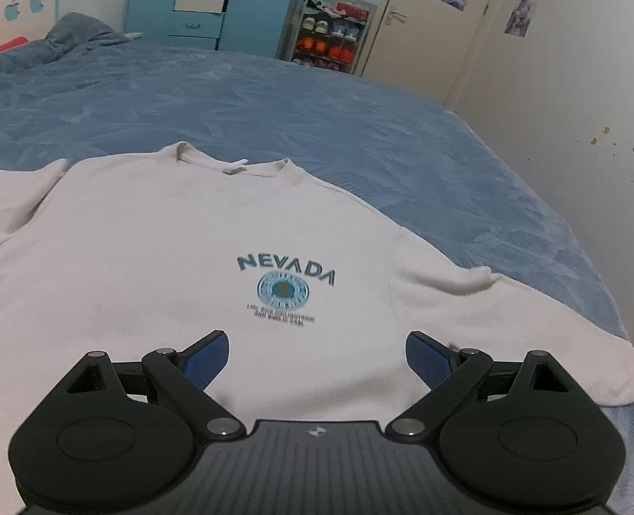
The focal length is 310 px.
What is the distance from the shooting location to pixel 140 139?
42.0cm

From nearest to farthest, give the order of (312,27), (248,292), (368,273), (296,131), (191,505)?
(191,505) < (248,292) < (368,273) < (296,131) < (312,27)

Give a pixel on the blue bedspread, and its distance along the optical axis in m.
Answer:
[315, 104], 0.671 m

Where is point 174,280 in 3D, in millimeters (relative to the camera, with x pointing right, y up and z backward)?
(-121, -19, -252)

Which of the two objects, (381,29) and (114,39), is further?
(381,29)

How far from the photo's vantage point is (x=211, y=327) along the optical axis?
0.23m

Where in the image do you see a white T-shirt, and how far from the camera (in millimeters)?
(155, 247), 273 millimeters

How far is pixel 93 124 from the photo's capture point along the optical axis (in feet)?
1.42

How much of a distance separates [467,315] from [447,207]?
21.7 cm

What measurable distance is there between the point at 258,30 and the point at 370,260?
187.8cm

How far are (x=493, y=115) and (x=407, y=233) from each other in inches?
77.88

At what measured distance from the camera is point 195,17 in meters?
1.42

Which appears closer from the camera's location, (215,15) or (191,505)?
(191,505)

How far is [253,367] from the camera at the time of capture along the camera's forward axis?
212mm

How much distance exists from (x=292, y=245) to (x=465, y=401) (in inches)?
10.30

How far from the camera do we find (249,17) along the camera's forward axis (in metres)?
1.47

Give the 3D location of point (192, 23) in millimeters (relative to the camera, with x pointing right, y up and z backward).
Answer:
(-759, 1440, -1444)

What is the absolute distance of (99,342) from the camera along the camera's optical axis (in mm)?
193

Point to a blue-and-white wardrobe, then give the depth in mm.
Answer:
[213,10], 1408 mm

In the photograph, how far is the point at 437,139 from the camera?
0.70 metres

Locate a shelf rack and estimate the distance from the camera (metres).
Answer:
(332, 36), 1.843 metres
